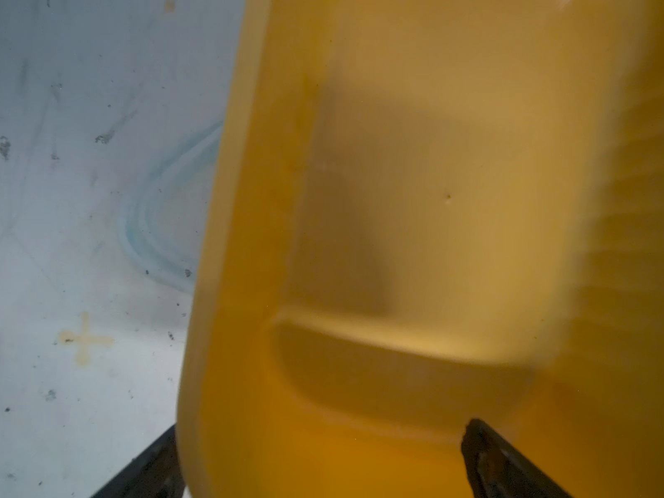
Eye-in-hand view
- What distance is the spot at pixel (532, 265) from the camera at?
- About 5.5 in
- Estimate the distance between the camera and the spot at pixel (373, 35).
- About 5.1 in
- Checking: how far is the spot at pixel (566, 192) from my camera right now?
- About 5.5 in
